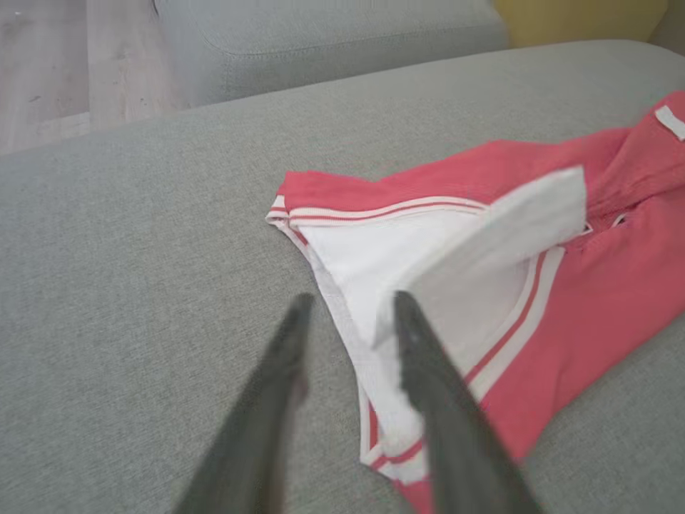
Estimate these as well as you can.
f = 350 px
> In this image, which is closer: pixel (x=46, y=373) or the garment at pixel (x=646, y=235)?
Going with pixel (x=46, y=373).
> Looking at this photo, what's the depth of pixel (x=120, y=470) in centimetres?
Estimated at 14.4 cm.
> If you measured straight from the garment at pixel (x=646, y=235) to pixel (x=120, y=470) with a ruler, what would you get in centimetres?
I get 32.1 cm.
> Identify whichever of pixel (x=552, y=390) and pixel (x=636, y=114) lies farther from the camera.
Pixel (x=636, y=114) lies farther out.
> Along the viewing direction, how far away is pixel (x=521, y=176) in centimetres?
Maybe 22.6 cm.
